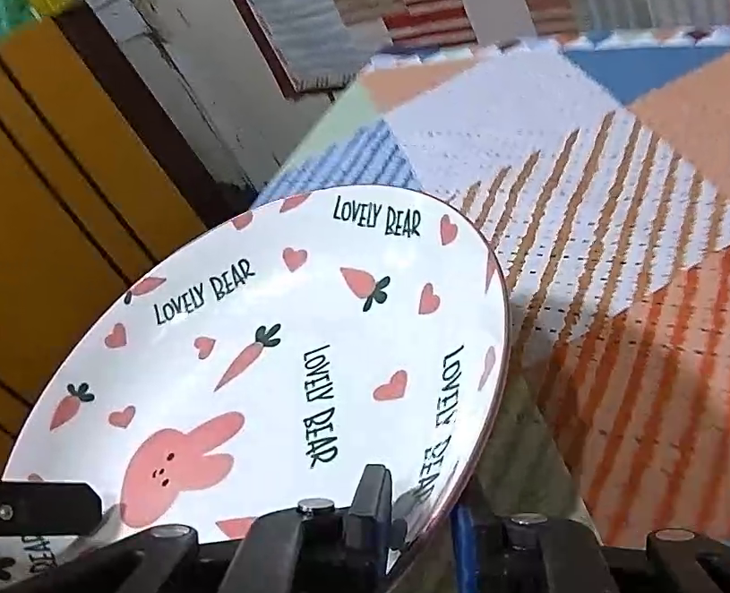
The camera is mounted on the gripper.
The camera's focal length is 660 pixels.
**Question:** Which of these two is further from the camera: the spot at <216, 276>, the spot at <138, 143>?
**Answer:** It would be the spot at <138, 143>.

**Question:** What is the depth value of the spot at <478, 175>? (Unit: millimetres)
**Answer:** I'd estimate 353 mm.

**Question:** In this image, is the spot at <663, 182> over 500 mm away from the camera? Reply YES or NO.
**Answer:** NO

**Question:** Pick the farther one: the spot at <263, 97> or the spot at <662, 310>.
**Answer:** The spot at <263, 97> is farther.

**Question:** Guess how far the spot at <548, 429> is from the lens. (Unit: millimetres)
**Answer:** I'd say 234 mm.

